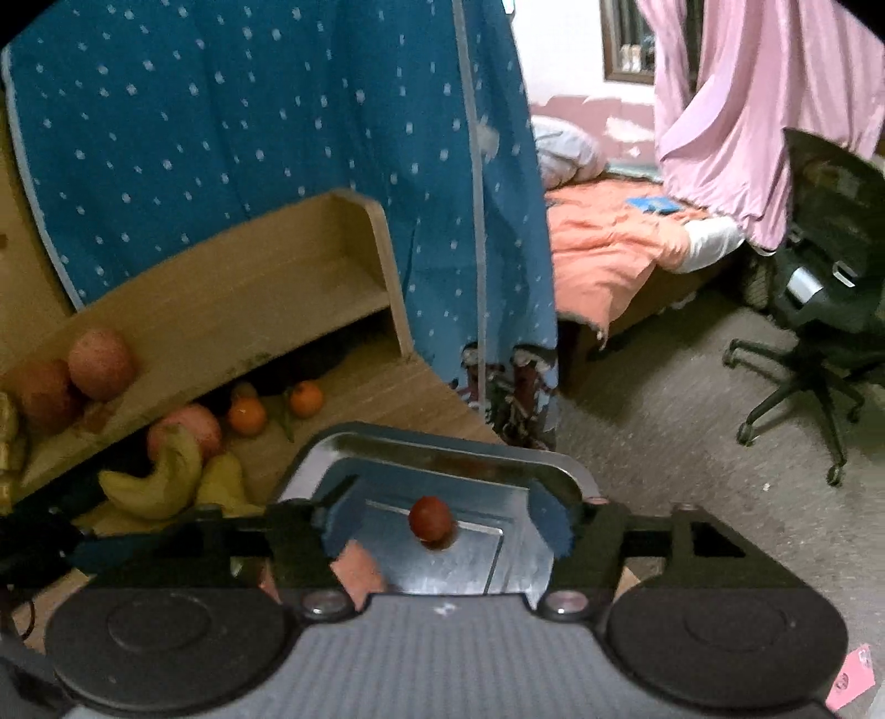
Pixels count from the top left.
Q1. What depth does the camera see the metal tray at, in inches?
A1. Seen from the camera, the metal tray lies at a depth of 8.9 inches.

Q2. How much jaw opening does the small red tomato require, in inches?
A2. The physical width of the small red tomato comes out to 1.1 inches.

